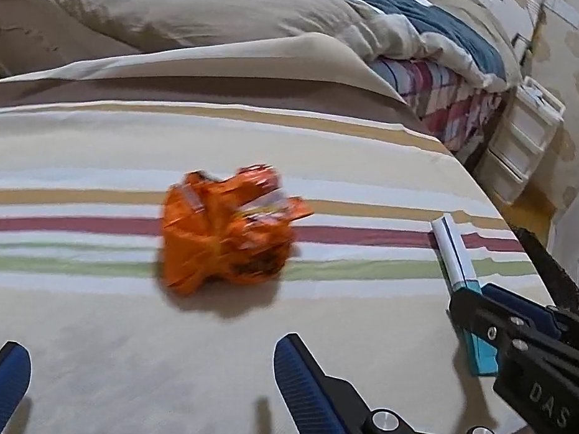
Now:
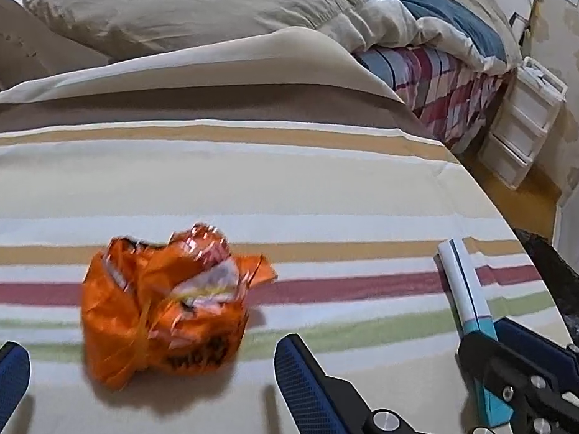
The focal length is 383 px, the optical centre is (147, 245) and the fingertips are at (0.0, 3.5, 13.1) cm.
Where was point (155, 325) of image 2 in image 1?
[227, 233]
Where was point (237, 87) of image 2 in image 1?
[264, 79]
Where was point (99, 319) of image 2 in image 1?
[179, 231]
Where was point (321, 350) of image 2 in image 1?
[345, 278]
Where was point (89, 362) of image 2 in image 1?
[166, 270]
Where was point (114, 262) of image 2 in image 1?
[189, 190]
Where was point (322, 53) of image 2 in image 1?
[337, 56]
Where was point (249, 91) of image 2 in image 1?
[275, 84]
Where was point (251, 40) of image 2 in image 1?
[276, 41]
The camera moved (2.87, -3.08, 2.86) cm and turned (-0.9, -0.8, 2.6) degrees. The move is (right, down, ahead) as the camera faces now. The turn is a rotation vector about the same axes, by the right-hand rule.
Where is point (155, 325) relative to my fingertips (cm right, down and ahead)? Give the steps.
In image 1: (227, 233)
Lens distortion: small
With the camera's turn undone = (227, 233) rotated by (0.9, 0.8, -2.6) degrees = (232, 223)
Shift in y = 223 - 325 = -102 px
Pixels from centre = 223 - 245 = -22 px
Depth = (focal length * move down - pixels from centre * move ahead) / shift = (383 * (-3.08) - (-22) * 2.86) / (-102) = (-1179.64 - (-62.92)) / (-102) = -1116.72 / (-102) = 10.9 cm
Right of the camera = (x - centre x) * depth / focal length = (155 - 147) * 10.9 / 383 = 0.2 cm
Down from the camera = (y - centre y) * depth / focal length = (325 - 245) * 10.9 / 383 = 2.3 cm
Offset = (right, down, depth) - fingertips = (0.2, 2.3, 10.9) - (0.0, 3.5, 13.1) = (0.2, -1.2, -2.2) cm
Would the fingertips close on that exact spot? maybe
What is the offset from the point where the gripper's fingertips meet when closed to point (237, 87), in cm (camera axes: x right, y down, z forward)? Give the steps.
In image 1: (264, 79)
Lens distortion: too large to triangulate
Estimated depth: about 23.1 cm
Right of the camera: about 5.9 cm
Down from the camera: about -10.4 cm
Offset = (right, down, depth) - fingertips = (5.9, -10.4, 23.1) - (0.0, 3.5, 13.1) = (5.9, -13.9, 10.0) cm
Would the fingertips close on that exact spot? no
